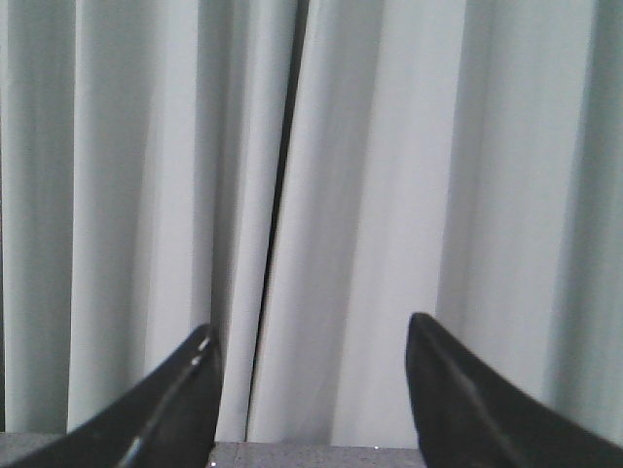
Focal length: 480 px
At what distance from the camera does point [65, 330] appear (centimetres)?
about 67.5 cm
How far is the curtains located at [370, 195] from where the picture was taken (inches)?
about 26.2 in
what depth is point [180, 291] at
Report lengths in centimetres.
about 62.2 cm
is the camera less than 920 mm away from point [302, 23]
yes
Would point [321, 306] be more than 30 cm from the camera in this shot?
yes
